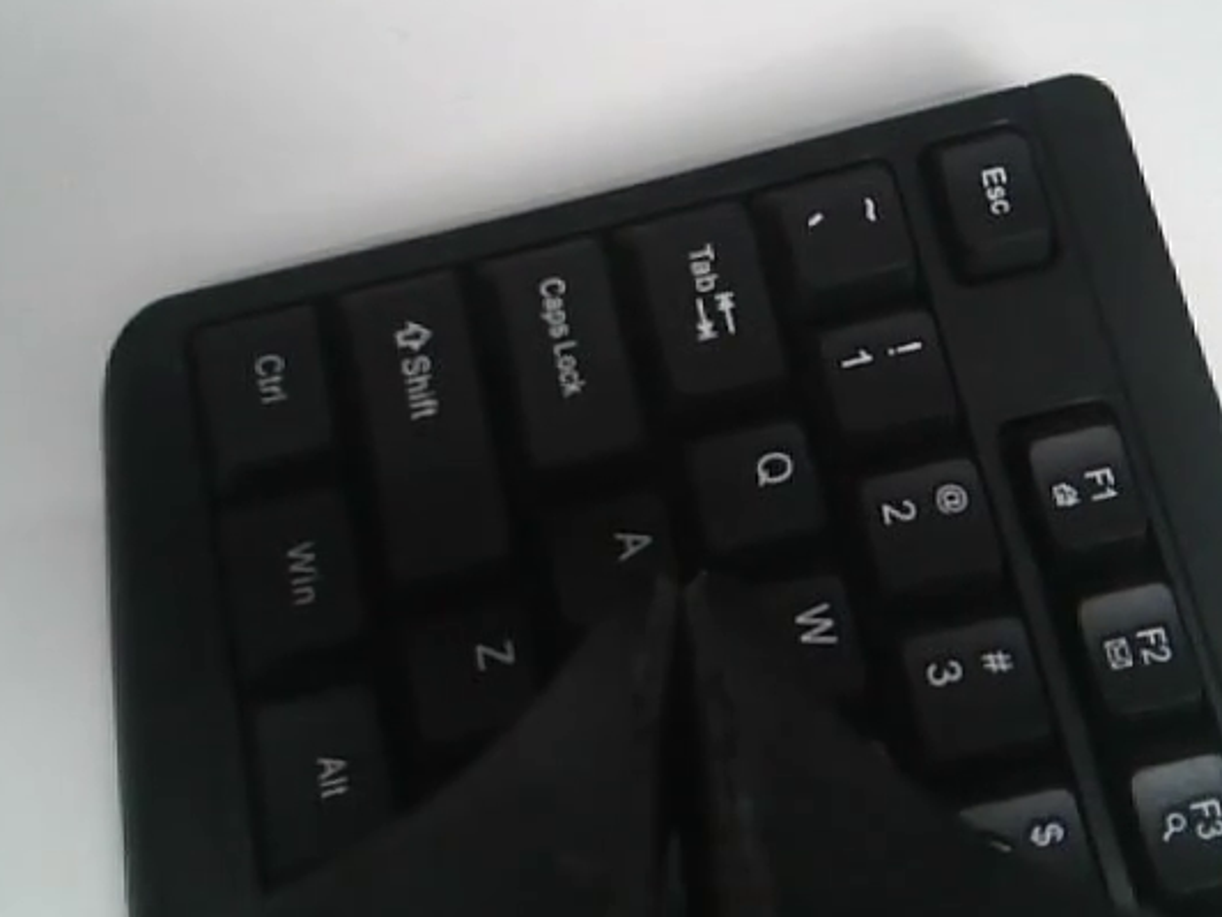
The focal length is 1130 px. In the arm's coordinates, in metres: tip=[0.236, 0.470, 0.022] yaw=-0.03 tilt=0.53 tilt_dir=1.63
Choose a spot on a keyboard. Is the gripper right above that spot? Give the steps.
Keyboard: at (878, 371)
Spot straight below the gripper: (682, 691)
Gap right in the picture: about 0.024 m
Gap up in the picture: about 0.040 m
Picture right, in the arm's axes = (cos(yaw), sin(yaw)) = (cos(-0.03), sin(-0.03)) = (1.000, -0.030)
Picture up, in the arm's axes = (-sin(yaw), cos(yaw)) = (0.030, 1.000)
Move = gap right * picture right + gap up * picture up = 0.024 * (1.000, -0.030) + 0.040 * (0.030, 1.000) = (0.025, 0.039) m
Goal = tip + move = (0.236, 0.470) + (0.025, 0.039) = (0.261, 0.509) m
Length of the move = sqrt(0.025^2 + 0.039^2) = 0.046 m
Lined up (within 0.02 m)? 0.046 >= 0.02, so no
